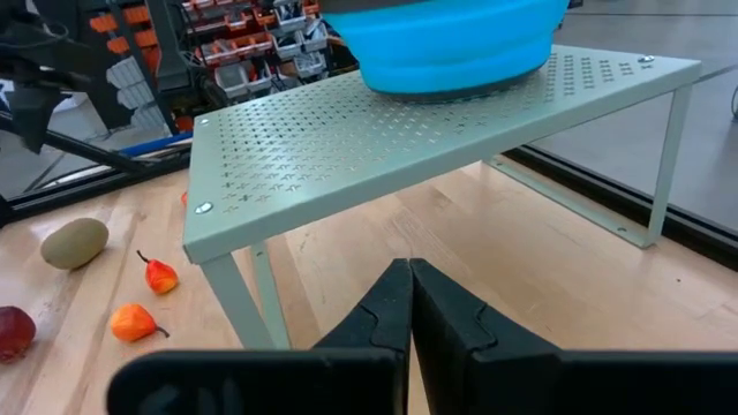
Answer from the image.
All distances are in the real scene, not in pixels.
Question: Please give distance of point (648,259) from point (456,129).
Answer: approx. 0.216 m

Question: How do point (506,157) and point (396,255) compare, which is closer to the camera?
Answer: point (396,255)

Question: Which sits further from the lens, point (456,129) or point (648,259)?
Answer: point (648,259)

Question: How far back from the lens is point (223,128)?
Answer: approx. 0.302 m

Question: Which one is more distant from the lens: point (403,67) or point (75,227)?
Answer: point (75,227)

Question: Please estimate how far point (75,227) lies from point (506,157).
Answer: approx. 0.546 m

Question: How far is point (223,128) away from point (396,255)?
Answer: approx. 0.193 m

